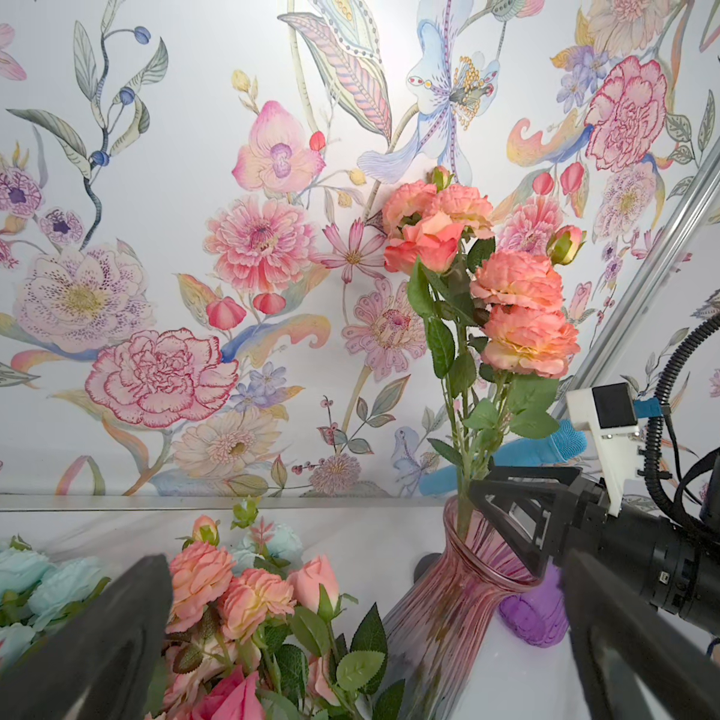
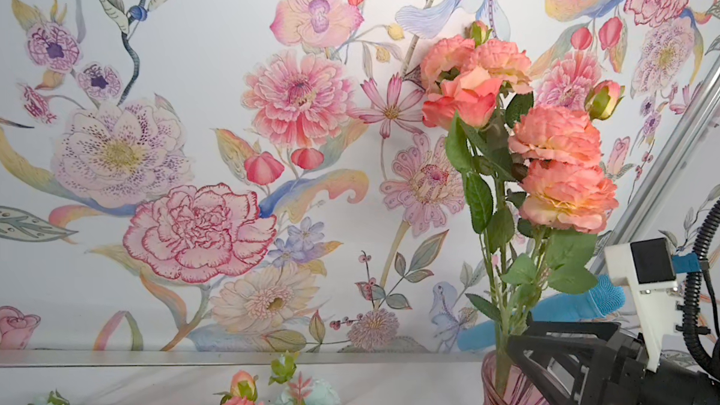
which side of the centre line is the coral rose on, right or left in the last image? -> Right.
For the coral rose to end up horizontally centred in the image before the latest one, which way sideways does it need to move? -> Left.
